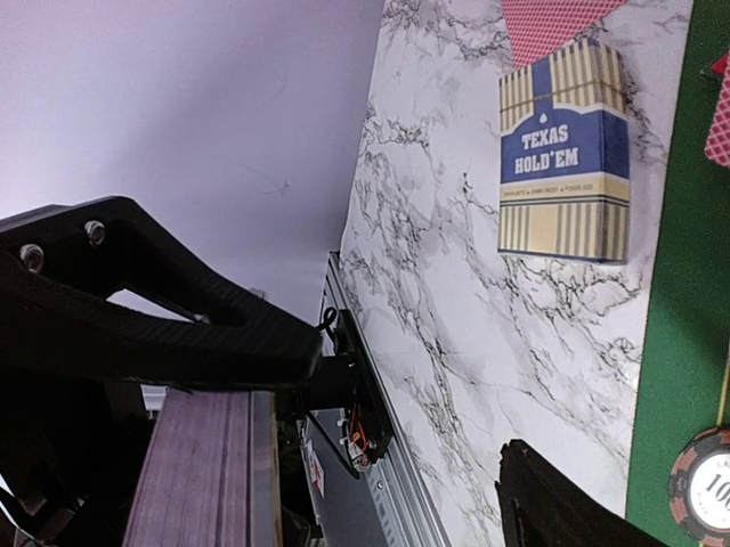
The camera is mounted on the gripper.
The striped blue-and-cream card box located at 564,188 lies ahead of the gripper tips, along the gripper axis, by 8 cm.
Moving straight along its axis, the tool tip reaches the level of the red card located at 541,25 after 14 cm.
From the hand's current position, the red card located at 541,25 is to the right.
The horizontal offset in the image from the tool tip to the striped blue-and-cream card box is 8 cm to the right.
Going by the hand-eye camera, the hand must shift toward the red card located at 541,25 up.
